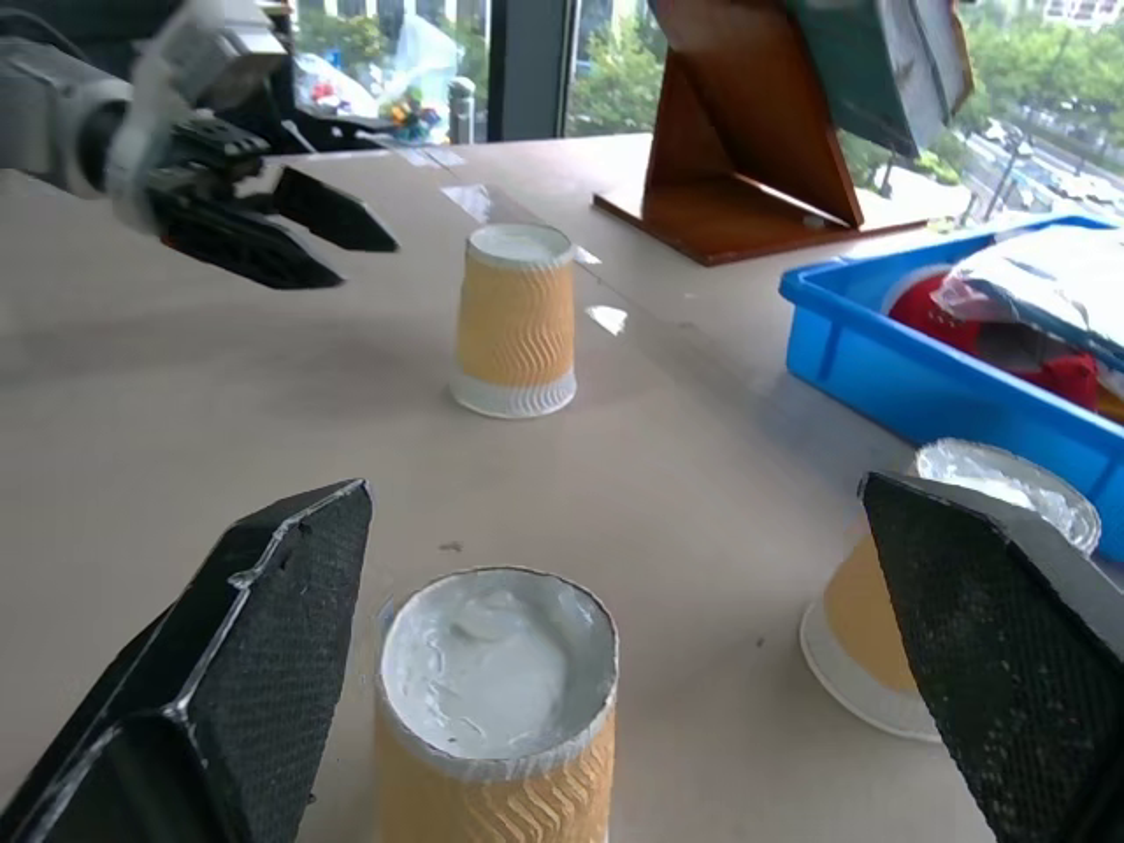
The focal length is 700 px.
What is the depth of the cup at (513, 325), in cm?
36.1
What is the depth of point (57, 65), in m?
0.33
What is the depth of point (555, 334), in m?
0.35
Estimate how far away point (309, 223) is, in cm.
38.6
